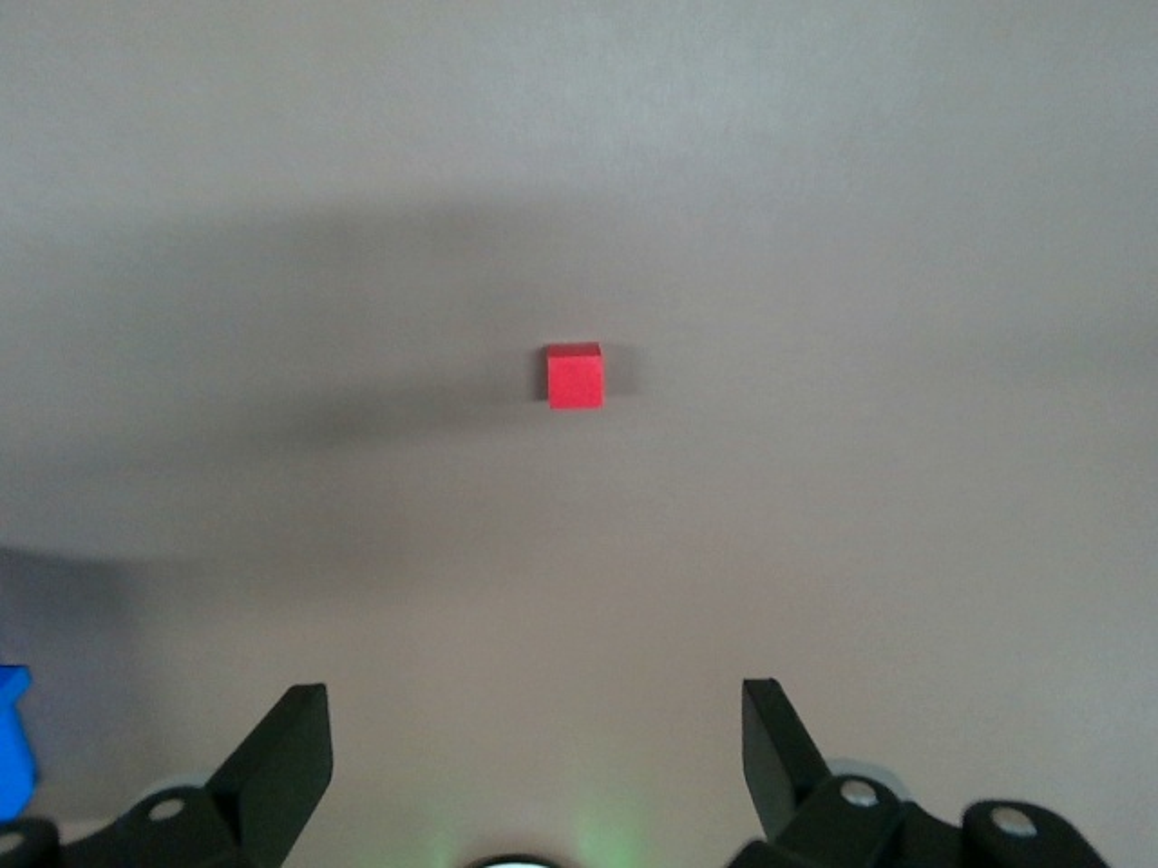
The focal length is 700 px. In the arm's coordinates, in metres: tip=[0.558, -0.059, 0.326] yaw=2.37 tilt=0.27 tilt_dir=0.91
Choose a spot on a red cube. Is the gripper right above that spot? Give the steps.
Red cube: pixel (572, 362)
Spot straight below the gripper: (547, 343)
Gap right in the image ≈ 0.016 m
Gap up in the image ≈ -0.005 m
Image right, in the arm's axes = (cos(yaw), sin(yaw)) = (cos(2.37), sin(2.37)) = (-0.717, 0.697)
Image up, in the arm's axes = (-sin(yaw), cos(yaw)) = (-0.697, -0.717)
Move = gap right × image right + gap up × image up = 0.016 × (-0.717, 0.697) + (-0.005) × (-0.697, -0.717) = (-0.008, 0.015) m
Goal = tip + move = (0.558, -0.059) + (-0.008, 0.015) = (0.550, -0.044) m
Distance to move = √((-0.008)² + 0.015²) = 0.017 m
Lined up (within 0.02 m)? 0.017 < 0.02, so yes
